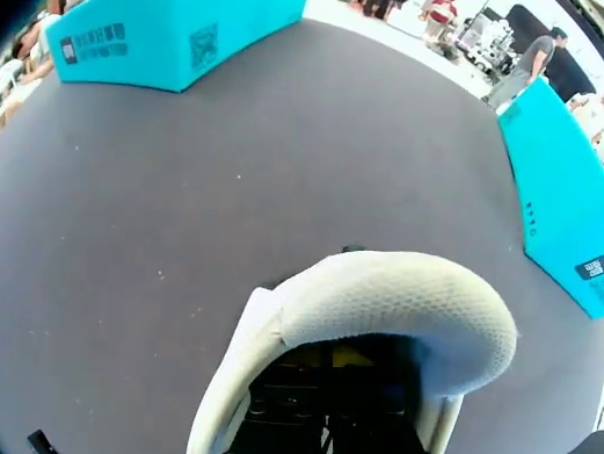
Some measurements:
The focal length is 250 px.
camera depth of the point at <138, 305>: 4.8 inches.
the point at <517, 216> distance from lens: 8.4 inches.
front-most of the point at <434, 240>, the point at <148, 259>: The point at <148, 259>.
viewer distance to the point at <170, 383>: 4.2 inches.
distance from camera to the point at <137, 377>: 4.1 inches.
